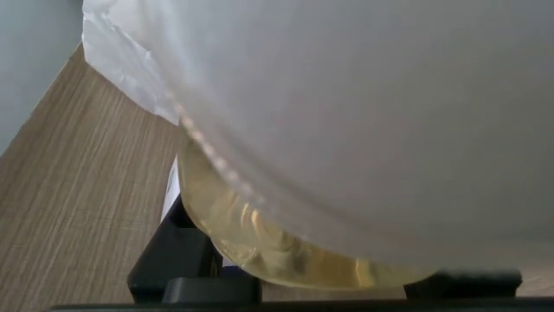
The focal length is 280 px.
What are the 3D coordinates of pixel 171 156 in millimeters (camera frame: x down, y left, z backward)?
(2, 103, -278)

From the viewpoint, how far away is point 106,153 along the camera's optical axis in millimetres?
252

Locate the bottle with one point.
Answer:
(286, 251)

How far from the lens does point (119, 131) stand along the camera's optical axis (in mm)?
271

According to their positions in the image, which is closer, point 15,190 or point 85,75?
point 15,190

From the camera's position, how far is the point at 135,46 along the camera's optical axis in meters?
0.234

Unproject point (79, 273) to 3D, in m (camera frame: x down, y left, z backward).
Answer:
(0.081, 0.135, -0.192)

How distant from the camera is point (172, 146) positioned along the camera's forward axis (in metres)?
0.285

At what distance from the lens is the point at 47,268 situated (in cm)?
18.7

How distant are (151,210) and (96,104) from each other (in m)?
0.126

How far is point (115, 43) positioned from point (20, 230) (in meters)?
0.163

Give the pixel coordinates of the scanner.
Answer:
(173,251)

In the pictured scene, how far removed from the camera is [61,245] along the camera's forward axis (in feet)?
0.648

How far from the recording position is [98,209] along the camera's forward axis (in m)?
0.223

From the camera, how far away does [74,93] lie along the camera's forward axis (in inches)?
10.79

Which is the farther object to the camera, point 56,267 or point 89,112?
point 89,112

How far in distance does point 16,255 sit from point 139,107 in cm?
16.2

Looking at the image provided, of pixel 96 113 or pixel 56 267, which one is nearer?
pixel 56 267
